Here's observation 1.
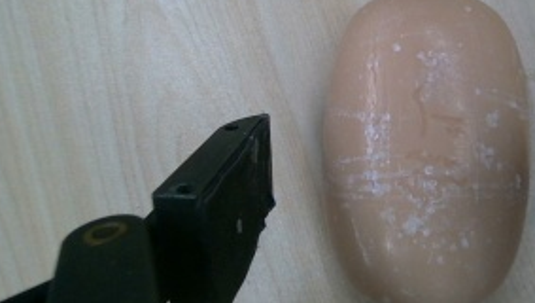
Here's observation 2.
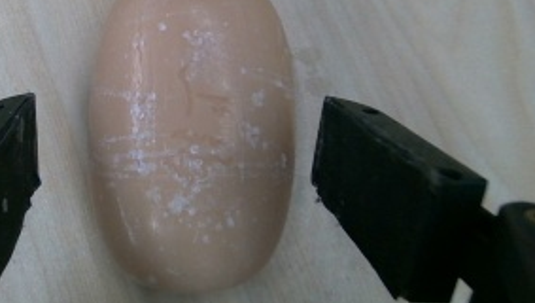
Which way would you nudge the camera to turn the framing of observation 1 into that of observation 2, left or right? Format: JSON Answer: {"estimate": "right"}
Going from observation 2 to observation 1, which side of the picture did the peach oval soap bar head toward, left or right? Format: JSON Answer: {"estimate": "right"}
